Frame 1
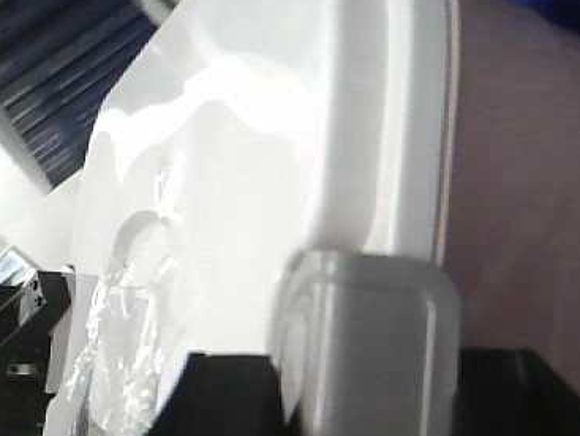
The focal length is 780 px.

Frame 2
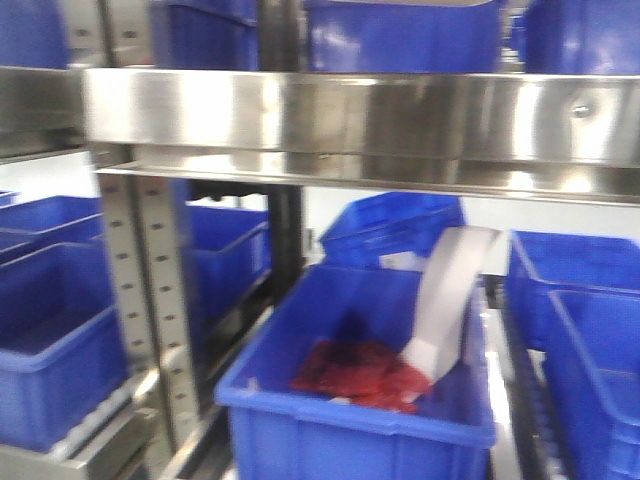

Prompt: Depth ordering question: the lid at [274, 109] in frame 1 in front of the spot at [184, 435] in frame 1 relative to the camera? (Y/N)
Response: N

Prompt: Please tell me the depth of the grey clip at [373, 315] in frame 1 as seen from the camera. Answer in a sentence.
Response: The grey clip at [373, 315] in frame 1 sits about 4.0 in away.

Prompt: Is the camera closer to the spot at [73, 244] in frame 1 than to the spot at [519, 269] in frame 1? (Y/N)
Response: N

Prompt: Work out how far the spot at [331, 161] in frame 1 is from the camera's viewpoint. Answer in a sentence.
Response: The spot at [331, 161] in frame 1 sits about 4.1 in away.

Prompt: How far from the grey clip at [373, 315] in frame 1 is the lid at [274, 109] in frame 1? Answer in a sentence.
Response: My estimate is 1.8 in.

